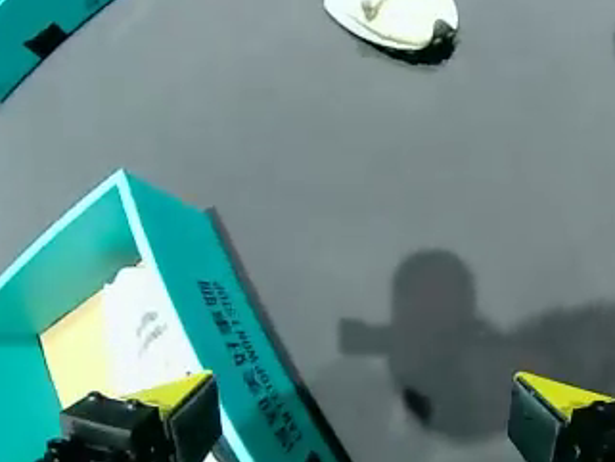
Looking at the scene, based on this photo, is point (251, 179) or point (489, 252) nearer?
point (489, 252)

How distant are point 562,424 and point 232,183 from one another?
0.36 meters

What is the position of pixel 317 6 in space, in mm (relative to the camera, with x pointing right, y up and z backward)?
(1, 252, -410)

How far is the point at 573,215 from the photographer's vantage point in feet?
1.03

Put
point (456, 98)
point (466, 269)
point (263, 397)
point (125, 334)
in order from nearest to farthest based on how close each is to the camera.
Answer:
1. point (263, 397)
2. point (125, 334)
3. point (466, 269)
4. point (456, 98)

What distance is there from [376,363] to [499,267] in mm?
136

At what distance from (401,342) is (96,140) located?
411 mm

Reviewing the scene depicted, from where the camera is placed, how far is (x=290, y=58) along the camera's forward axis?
0.40 metres

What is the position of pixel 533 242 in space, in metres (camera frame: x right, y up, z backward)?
(0.199, -0.010, -0.320)

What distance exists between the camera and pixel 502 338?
1.025 ft

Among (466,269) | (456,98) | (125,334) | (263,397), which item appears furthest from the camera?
(456,98)

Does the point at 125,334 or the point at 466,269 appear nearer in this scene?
the point at 125,334

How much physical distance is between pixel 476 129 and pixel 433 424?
0.27 m

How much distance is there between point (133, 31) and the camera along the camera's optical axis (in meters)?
0.47

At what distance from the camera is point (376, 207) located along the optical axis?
356 millimetres

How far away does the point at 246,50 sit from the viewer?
41.7cm

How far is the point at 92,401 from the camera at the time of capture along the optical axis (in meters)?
0.08

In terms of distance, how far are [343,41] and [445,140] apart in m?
0.15

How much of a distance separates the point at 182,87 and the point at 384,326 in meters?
0.33

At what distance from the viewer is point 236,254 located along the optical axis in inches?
14.81

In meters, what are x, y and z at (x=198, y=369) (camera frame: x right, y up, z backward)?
(-0.066, -0.079, -0.222)

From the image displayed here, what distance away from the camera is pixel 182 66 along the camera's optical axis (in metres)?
0.43
